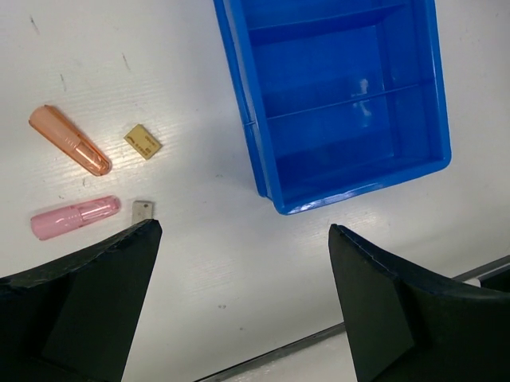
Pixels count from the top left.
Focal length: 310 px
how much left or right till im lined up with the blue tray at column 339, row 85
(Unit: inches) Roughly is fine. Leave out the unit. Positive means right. 4
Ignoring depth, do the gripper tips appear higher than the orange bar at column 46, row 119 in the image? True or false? false
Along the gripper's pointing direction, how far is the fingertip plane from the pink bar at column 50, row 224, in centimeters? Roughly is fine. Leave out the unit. 9
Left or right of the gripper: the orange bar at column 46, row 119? left
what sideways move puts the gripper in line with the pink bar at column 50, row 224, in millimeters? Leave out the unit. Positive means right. -202
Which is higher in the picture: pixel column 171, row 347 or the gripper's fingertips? the gripper's fingertips
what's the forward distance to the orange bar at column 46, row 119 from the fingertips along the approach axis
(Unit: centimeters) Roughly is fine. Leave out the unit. 16
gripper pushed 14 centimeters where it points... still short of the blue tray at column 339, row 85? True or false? true
